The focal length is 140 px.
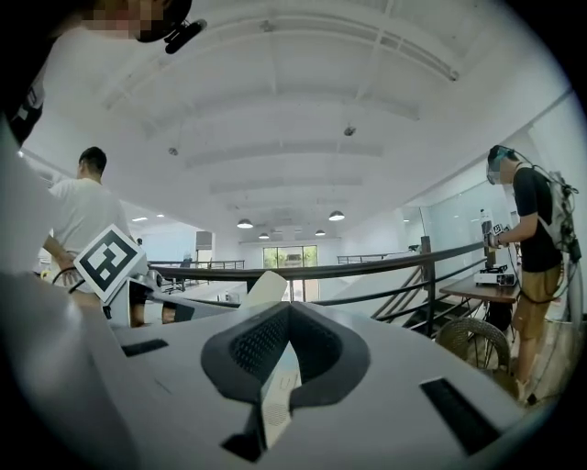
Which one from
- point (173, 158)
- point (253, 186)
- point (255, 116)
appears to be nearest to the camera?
point (255, 116)

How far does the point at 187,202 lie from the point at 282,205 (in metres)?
3.864

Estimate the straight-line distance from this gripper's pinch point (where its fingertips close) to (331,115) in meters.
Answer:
3.326

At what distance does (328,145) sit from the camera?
312.1 cm

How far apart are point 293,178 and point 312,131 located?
1891 mm

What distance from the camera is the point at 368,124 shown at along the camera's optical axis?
2.353 m

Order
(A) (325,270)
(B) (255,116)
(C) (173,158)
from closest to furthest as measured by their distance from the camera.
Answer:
(A) (325,270) → (B) (255,116) → (C) (173,158)

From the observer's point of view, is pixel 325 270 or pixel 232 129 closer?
pixel 325 270

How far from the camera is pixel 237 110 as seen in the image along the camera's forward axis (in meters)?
2.014

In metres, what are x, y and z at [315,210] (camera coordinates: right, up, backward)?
(1.075, 1.072, -6.529)

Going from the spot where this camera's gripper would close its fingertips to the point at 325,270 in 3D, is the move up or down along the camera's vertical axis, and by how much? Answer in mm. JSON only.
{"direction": "down", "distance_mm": 178}

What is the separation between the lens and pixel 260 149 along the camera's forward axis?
3170 millimetres

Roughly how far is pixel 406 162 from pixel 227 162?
15.054 ft

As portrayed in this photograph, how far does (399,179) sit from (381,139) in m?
1.088

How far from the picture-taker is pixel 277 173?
13.853ft

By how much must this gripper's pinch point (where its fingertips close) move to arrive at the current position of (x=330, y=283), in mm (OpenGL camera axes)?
(2064, -2725, -7191)

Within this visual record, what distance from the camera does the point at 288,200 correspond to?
18.687 feet

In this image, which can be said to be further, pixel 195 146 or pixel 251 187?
pixel 251 187

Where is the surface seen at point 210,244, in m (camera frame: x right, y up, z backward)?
(-3.840, -0.536, -5.857)

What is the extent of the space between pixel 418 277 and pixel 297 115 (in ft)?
13.701

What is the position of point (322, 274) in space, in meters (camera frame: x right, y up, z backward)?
(0.179, -0.254, -0.830)

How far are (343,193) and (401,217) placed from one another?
232.9 centimetres

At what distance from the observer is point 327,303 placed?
2.759 feet

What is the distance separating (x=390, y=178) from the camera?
3.107m

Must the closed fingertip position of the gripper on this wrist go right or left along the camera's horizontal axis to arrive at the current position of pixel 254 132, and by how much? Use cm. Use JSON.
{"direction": "left", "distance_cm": 86.2}

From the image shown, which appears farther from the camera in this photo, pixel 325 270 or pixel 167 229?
pixel 167 229

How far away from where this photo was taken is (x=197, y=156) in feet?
9.795
